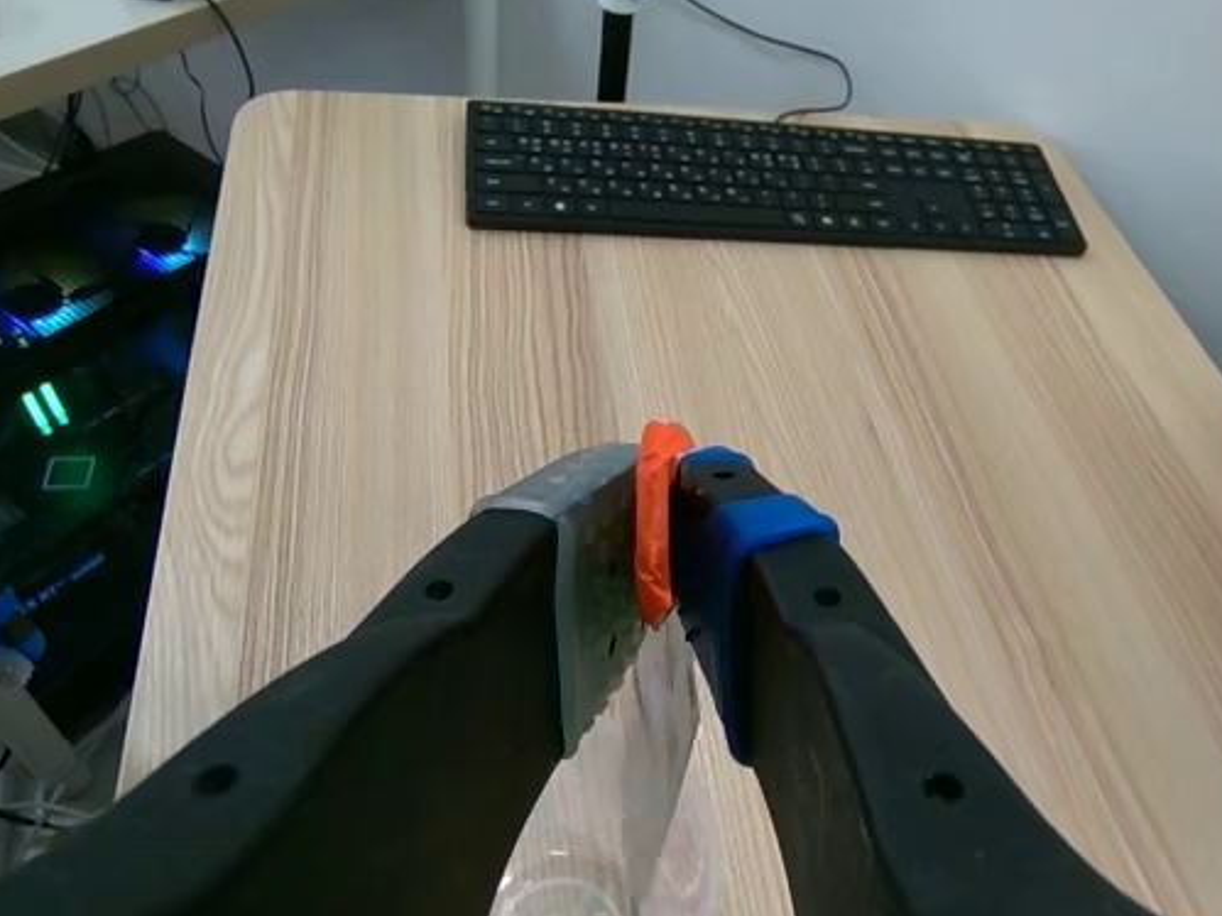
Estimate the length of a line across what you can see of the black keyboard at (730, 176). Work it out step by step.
Real span ≈ 40.7 cm
Edge pixels: (468, 164), (1062, 193)
Span in pixels = √((1062 − 468)² + (193 − 164)²) = 595 px
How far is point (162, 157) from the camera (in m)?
0.938
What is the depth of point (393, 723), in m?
0.073
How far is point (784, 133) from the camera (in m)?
0.662
